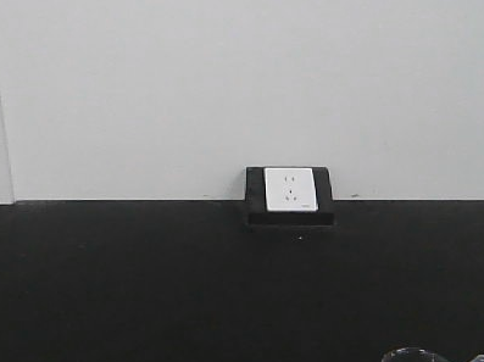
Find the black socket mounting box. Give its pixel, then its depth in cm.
(277, 195), 102.7 cm
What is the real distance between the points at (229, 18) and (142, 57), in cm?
15.8
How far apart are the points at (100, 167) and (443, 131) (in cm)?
61.2
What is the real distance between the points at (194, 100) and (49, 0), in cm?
28.4
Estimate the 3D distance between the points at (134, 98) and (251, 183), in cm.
25.2
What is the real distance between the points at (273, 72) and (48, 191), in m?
0.459
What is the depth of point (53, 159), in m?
1.066
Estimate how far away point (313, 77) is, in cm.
100.8
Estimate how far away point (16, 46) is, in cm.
98.7
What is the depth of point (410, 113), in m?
1.040
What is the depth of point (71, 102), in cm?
102.1
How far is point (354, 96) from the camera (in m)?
1.023
